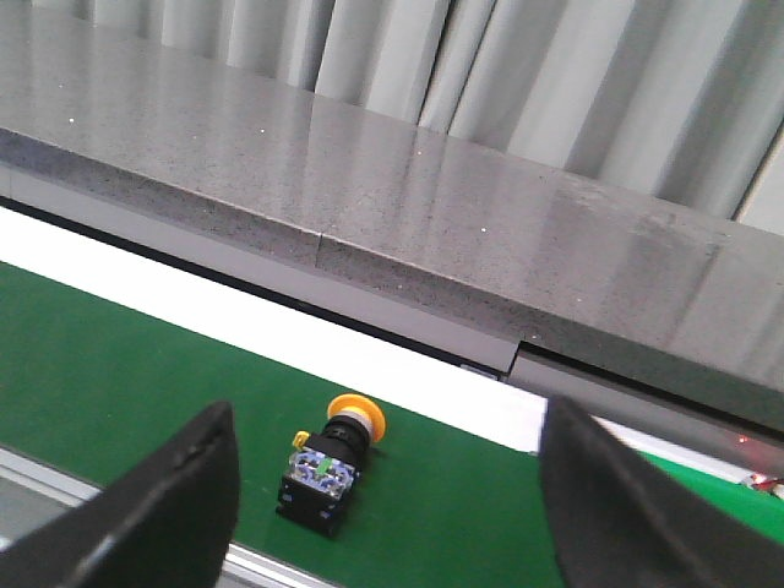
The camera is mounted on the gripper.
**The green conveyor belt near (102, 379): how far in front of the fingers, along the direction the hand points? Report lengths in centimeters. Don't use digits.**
Twenty-four centimetres.

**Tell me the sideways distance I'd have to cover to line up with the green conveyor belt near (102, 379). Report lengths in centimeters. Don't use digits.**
Left nineteen centimetres.

